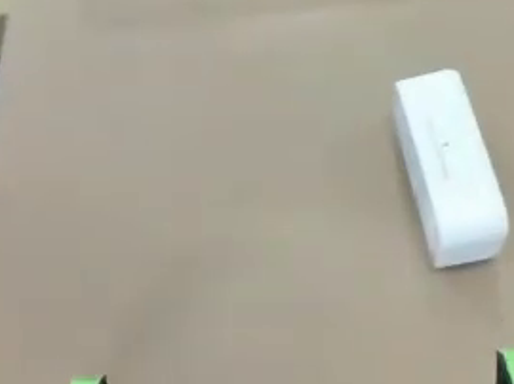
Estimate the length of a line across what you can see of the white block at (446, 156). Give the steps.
Real span ≈ 13.8 cm
Endpoints: (424, 76), (476, 261)
Span in pixels = sqrt((476 - 424)^2 + (261 - 76)^2) = 192 px
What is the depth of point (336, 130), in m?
0.56
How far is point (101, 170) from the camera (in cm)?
55.6
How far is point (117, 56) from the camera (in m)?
0.61
